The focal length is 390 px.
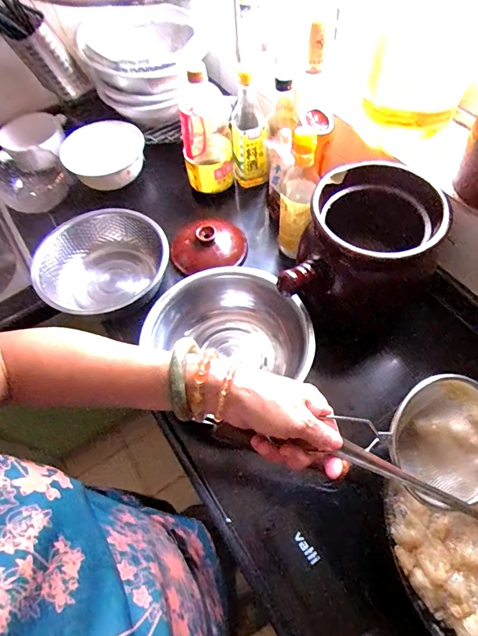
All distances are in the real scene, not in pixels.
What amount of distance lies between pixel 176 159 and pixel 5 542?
0.817 metres

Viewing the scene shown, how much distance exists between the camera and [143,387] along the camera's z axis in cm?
35.7

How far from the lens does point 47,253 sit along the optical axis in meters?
0.726

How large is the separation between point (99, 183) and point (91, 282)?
238 millimetres

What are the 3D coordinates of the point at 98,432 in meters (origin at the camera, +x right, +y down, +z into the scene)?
(-0.526, 0.428, 1.458)

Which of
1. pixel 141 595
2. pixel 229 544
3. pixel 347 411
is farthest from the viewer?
pixel 347 411

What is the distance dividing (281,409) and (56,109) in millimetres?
1044

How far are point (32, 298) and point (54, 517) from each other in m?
0.646

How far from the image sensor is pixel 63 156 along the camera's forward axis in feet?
2.910

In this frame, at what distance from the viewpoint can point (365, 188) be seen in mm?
608

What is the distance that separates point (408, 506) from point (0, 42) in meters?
1.174

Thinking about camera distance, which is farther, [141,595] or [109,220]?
[109,220]

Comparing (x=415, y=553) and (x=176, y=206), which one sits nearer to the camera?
(x=415, y=553)

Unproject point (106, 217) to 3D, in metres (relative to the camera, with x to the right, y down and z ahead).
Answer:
(-0.260, -0.198, 0.765)

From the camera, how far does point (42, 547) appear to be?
8.34 inches

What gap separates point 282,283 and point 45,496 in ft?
1.254

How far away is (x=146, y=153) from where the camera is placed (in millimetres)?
864

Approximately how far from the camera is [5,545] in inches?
7.93

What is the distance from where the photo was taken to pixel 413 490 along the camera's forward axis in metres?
0.381

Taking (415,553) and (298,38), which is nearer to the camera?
(415,553)

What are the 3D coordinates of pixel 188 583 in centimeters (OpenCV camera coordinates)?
(-4.4, 22.9, 33.6)

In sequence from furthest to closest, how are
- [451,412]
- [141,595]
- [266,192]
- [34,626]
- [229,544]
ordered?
1. [266,192]
2. [229,544]
3. [451,412]
4. [141,595]
5. [34,626]

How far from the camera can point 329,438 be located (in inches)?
13.90
